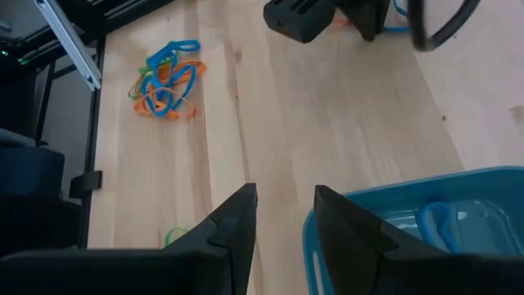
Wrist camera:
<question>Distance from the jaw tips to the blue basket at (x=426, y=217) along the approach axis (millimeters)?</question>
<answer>80 millimeters</answer>
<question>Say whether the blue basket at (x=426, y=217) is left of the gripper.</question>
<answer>No</answer>
